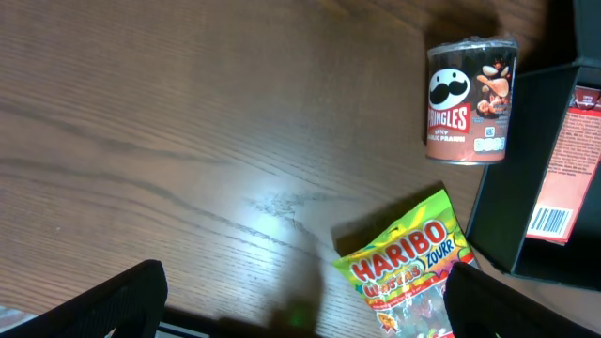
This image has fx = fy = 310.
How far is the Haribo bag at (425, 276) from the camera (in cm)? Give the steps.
Physical span ≈ 12.3 cm
Endpoints: (375, 311), (467, 248)
Span in pixels = sqrt((467 - 375)^2 + (311 - 248)^2) = 112 px
Depth = focal length * physical span / span in pixels = 310 * 12.3 / 112 = 34.0 cm
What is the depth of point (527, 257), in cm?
29.8
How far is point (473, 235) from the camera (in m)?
0.329
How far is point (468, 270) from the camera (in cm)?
8.5
